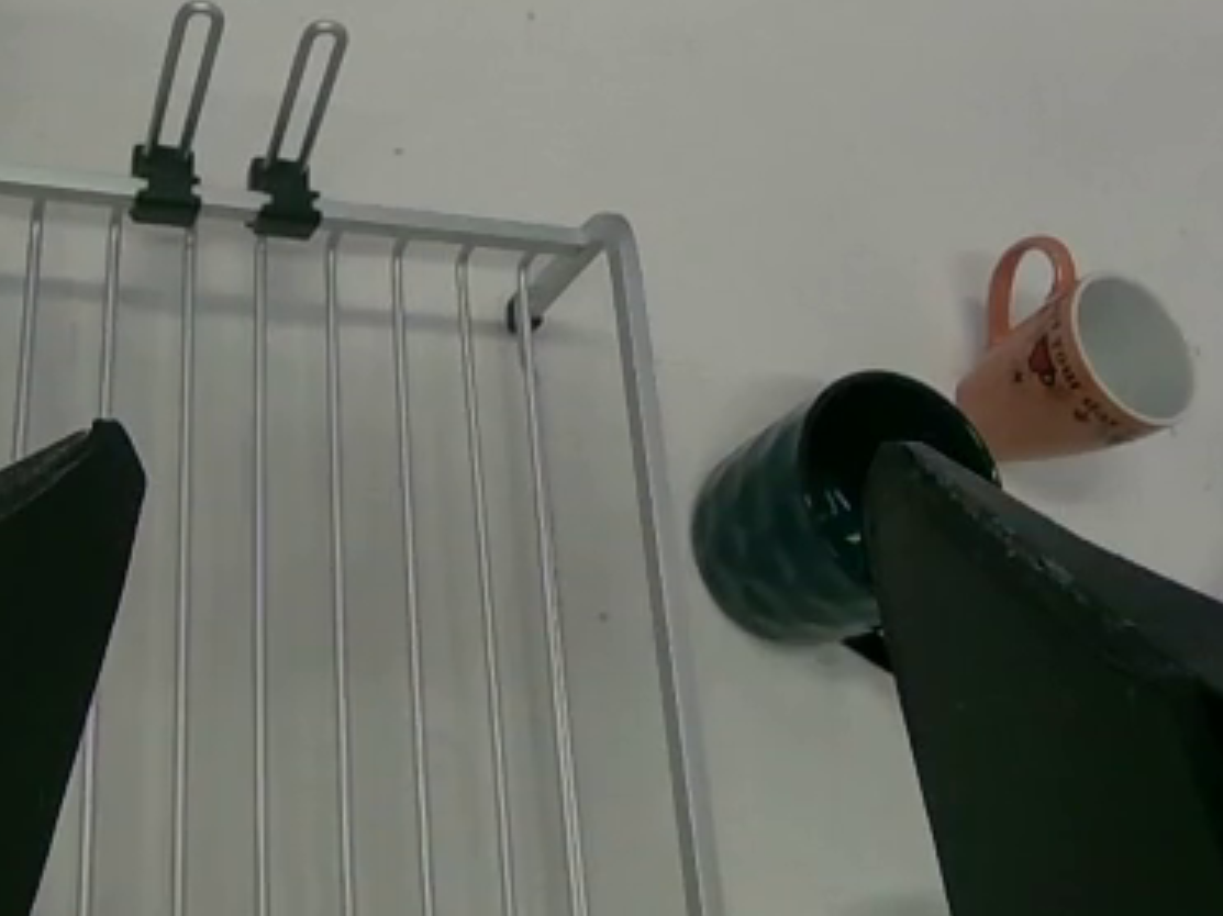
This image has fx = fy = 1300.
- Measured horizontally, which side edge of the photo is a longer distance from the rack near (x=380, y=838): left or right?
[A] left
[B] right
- [B]
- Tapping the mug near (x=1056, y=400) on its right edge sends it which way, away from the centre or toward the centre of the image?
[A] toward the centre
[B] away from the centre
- [A]
